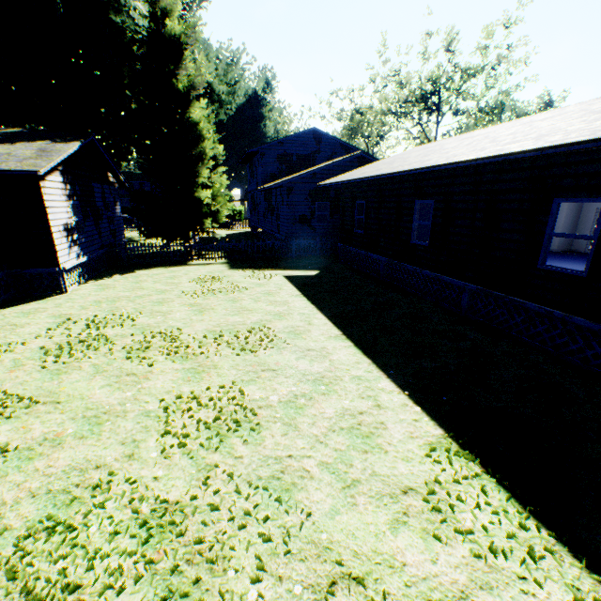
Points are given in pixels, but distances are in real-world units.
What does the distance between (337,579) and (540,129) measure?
35.0 feet

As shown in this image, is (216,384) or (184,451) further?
(216,384)

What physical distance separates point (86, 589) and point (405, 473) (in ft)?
12.0

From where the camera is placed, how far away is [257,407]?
5371mm

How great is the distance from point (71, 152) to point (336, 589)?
16205 mm

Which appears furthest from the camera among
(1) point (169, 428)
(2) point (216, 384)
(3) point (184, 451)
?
(2) point (216, 384)

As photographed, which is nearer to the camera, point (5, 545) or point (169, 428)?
point (5, 545)

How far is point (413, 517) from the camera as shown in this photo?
348 centimetres

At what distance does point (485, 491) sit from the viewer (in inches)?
147

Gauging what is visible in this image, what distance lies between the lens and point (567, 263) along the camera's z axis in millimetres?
12922

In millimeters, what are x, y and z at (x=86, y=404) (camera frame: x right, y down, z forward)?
(-3871, 1880, 5445)

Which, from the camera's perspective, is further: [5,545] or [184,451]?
[184,451]

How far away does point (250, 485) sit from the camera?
386 centimetres

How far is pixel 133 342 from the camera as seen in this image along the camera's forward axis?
779 cm

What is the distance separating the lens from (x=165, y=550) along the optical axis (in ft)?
10.2

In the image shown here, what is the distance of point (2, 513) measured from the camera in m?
3.53

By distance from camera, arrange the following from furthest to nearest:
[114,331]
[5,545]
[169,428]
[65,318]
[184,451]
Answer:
[65,318]
[114,331]
[169,428]
[184,451]
[5,545]

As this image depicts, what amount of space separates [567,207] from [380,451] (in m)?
18.1

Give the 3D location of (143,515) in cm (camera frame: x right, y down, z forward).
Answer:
(-184, 251, 351)

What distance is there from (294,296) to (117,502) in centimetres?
875

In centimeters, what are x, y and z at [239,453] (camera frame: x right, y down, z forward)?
(-88, 223, 438)

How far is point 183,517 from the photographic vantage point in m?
3.48

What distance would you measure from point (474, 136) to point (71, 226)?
17.2m
